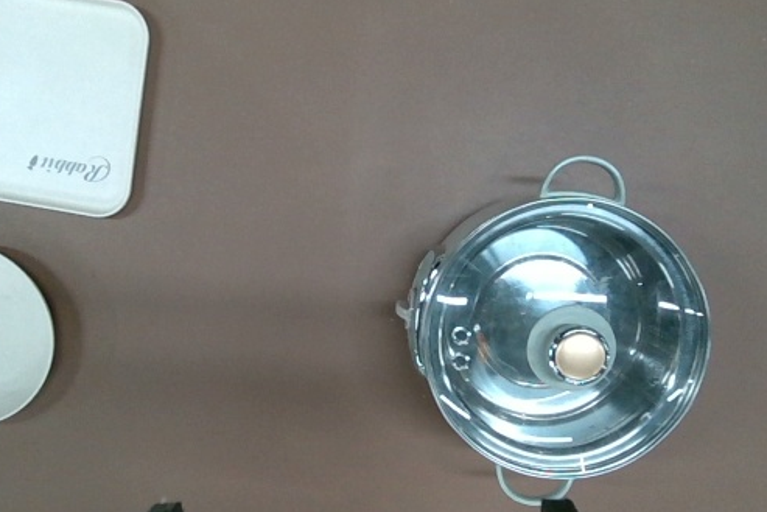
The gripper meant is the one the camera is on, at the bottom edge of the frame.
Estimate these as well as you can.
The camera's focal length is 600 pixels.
the pot at (553,316) depth = 18.9 inches
the pot at (553,316) left or right of hand = right
